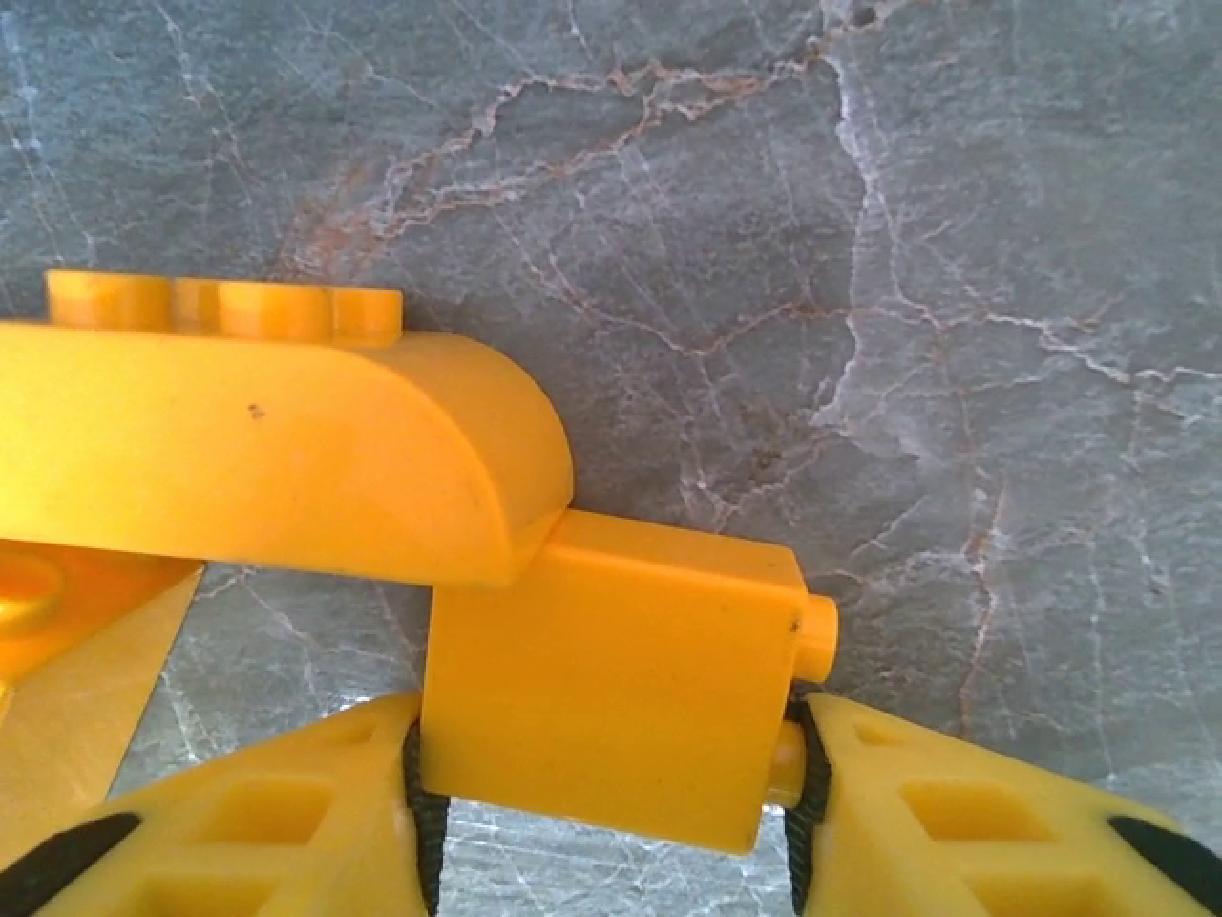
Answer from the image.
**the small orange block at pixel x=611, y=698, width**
Around 1.5 in.

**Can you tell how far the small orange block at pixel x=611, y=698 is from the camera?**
Around 3.1 in.

